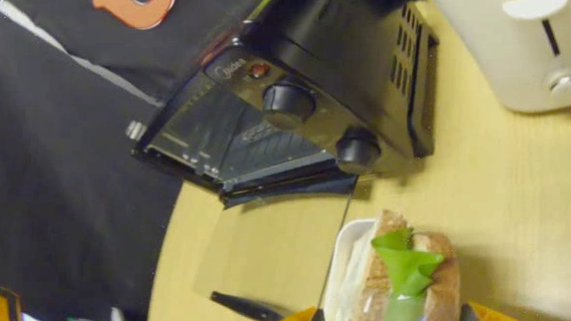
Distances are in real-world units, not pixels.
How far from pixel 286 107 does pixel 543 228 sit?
0.180m

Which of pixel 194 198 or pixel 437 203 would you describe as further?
pixel 194 198

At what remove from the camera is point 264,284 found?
13.87 inches

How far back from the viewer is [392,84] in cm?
21.4

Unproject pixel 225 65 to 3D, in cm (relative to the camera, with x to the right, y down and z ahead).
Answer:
(-3.6, -5.8, 16.6)

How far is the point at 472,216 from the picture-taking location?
0.194 m

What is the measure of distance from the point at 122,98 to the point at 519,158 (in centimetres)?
106.9

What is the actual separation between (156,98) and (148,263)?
0.729 metres

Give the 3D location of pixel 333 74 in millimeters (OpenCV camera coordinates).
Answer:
(26, -57, 177)

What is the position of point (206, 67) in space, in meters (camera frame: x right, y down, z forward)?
(-0.048, -0.059, 0.172)

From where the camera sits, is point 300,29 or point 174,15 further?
point 174,15

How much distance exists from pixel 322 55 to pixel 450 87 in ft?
0.541

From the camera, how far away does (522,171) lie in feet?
0.586

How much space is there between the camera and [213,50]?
0.168 meters

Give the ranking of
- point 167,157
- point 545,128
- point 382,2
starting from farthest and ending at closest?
point 167,157 > point 382,2 > point 545,128

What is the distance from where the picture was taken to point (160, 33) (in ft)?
2.664

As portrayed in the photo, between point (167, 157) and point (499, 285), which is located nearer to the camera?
point (499, 285)

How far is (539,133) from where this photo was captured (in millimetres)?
180

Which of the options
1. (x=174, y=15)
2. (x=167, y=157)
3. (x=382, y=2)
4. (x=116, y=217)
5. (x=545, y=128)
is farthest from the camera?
(x=116, y=217)

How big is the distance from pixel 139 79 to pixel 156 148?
0.778 metres

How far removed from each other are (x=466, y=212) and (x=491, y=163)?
0.158ft

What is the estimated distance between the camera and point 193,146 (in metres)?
0.438

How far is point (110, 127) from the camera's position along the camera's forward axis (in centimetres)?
97.4
